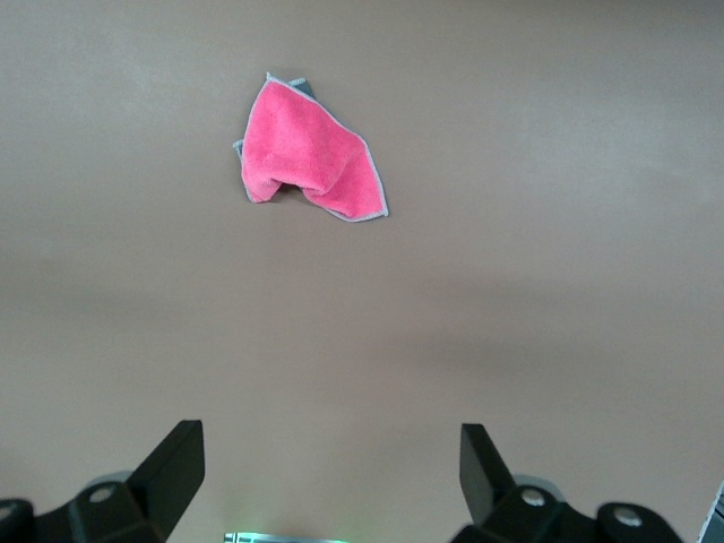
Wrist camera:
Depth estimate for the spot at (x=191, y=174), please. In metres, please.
0.536 m from the camera.
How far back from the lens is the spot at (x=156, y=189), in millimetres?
Roughly 537 mm.
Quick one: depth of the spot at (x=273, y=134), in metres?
Roughly 0.501 m from the viewpoint.
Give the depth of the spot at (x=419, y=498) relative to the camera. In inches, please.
Looks like 26.2 in.
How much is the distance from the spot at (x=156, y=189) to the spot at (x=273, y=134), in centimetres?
Estimated: 16.6 cm.
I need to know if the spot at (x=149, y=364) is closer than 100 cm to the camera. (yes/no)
Yes.
